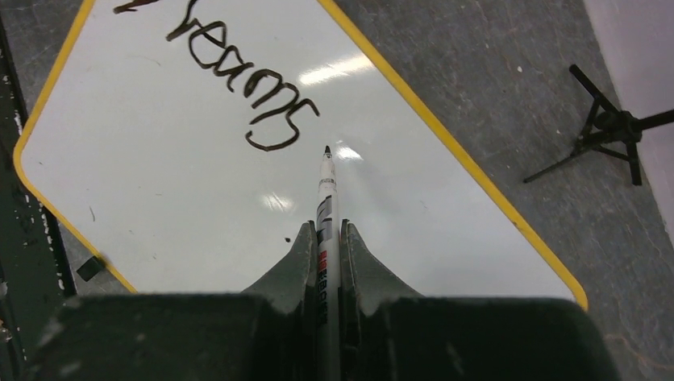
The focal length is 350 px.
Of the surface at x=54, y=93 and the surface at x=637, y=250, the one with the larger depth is the surface at x=637, y=250.
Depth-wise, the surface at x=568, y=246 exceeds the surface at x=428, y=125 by 253 millimetres.
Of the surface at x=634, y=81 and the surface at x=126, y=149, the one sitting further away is the surface at x=634, y=81.
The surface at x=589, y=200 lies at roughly 460 millimetres from the camera.
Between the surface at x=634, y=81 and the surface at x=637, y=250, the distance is 237 millimetres.
